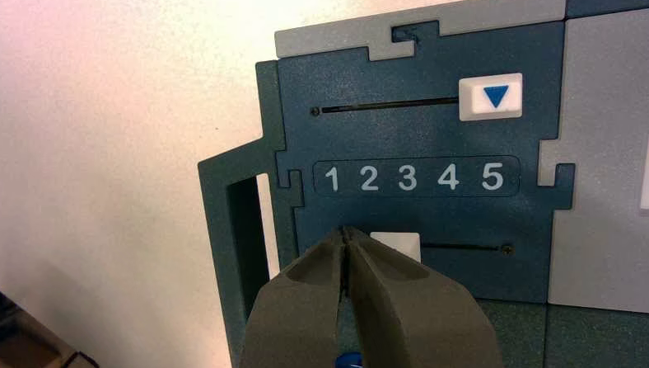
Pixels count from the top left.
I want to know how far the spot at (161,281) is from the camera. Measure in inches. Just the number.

12

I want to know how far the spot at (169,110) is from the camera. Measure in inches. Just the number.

10

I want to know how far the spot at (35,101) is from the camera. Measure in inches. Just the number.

12

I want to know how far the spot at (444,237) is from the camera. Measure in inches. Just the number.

5

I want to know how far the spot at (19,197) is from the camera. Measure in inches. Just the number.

14

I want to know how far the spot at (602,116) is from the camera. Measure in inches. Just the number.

4

